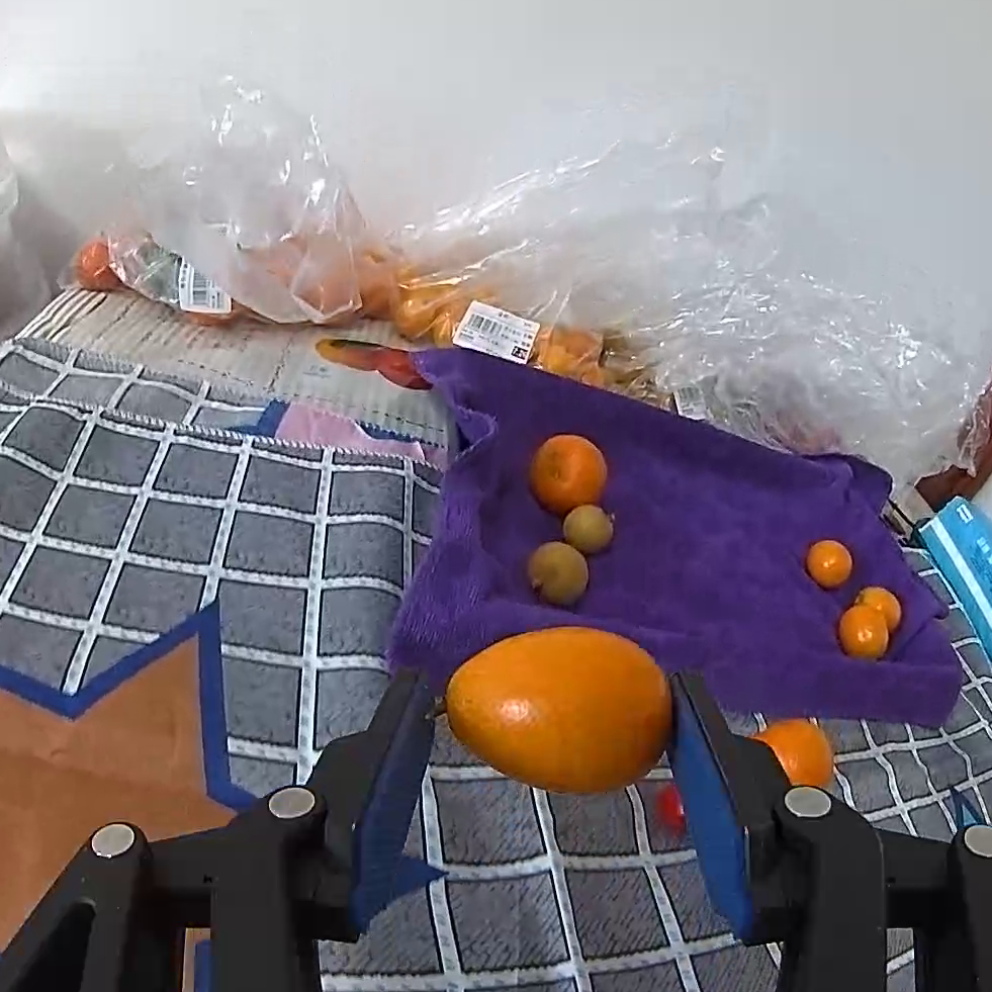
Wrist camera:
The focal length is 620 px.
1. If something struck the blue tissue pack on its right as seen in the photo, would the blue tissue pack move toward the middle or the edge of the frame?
The middle.
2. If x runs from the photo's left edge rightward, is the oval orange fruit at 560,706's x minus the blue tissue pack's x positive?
No.
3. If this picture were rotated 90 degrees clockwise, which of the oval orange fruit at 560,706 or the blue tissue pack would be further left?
The oval orange fruit.
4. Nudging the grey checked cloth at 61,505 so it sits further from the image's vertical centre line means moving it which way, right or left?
Left.
